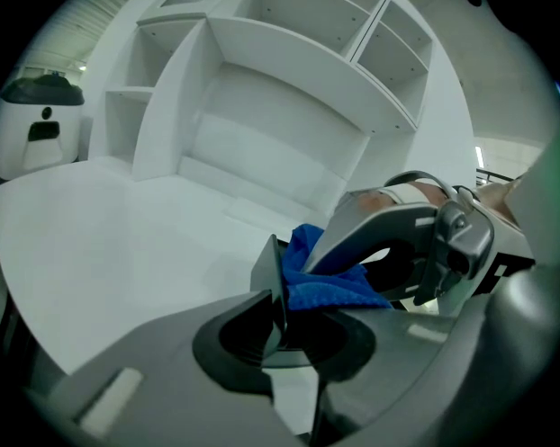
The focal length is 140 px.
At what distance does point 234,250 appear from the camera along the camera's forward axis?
0.819 feet

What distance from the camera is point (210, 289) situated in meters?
0.158

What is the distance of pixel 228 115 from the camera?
0.423 metres

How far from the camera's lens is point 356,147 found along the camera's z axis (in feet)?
1.679

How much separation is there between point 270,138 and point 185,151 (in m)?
0.348

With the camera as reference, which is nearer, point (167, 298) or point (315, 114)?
point (167, 298)

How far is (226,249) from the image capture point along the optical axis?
0.790 feet

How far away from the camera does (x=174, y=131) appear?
0.328 metres

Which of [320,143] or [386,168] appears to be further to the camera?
[320,143]

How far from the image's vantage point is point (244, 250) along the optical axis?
0.264m

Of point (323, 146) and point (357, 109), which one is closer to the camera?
point (357, 109)

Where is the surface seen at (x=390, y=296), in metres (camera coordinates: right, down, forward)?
(0.106, 0.071, 0.100)

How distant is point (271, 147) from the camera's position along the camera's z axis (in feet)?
1.608

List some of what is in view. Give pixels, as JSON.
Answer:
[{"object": "box", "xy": [278, 270]}]

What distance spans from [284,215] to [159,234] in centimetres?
43.6

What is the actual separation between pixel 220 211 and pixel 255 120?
38.0 centimetres

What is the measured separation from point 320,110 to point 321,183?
1.025 ft

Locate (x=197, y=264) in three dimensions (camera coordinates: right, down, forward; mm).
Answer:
(-124, 62, 181)
